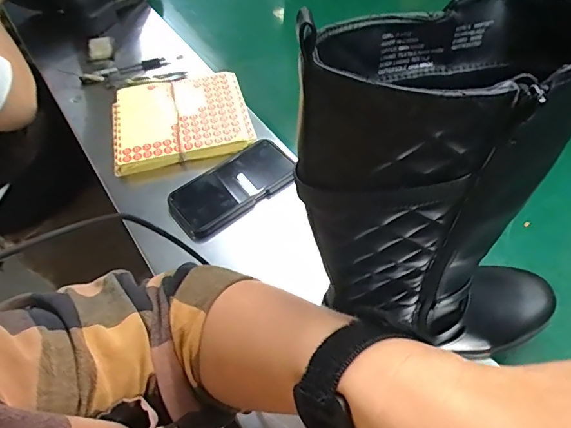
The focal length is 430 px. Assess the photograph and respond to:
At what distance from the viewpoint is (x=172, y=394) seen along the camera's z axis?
0.875 feet

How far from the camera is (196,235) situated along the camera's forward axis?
1.739 feet

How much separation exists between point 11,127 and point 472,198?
627 millimetres

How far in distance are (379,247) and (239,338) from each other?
10.0cm

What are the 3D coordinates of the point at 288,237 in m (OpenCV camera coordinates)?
(0.004, 0.035, 0.642)

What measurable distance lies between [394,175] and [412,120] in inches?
1.39

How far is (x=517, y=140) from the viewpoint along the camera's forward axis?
196 mm

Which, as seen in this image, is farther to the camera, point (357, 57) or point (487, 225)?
point (487, 225)

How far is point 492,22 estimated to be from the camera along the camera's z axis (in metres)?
0.232

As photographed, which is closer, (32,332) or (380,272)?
(32,332)

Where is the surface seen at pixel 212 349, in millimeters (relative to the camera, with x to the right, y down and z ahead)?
(-41, 77, 247)

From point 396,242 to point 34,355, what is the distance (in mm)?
205

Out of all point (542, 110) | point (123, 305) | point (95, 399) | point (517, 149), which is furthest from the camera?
point (123, 305)

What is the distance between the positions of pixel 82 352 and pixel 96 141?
1.778 ft

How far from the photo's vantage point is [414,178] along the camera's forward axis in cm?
21.5

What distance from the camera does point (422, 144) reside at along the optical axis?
195mm

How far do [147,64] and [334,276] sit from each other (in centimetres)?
56.1

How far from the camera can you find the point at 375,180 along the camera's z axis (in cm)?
21.5

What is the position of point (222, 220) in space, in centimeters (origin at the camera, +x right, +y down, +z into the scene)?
(-7.8, 0.8, 53.7)

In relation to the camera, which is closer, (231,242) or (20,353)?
(20,353)

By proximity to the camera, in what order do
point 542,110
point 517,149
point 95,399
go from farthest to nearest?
1. point 95,399
2. point 517,149
3. point 542,110

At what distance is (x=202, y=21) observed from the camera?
816 mm

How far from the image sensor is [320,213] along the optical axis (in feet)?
0.795
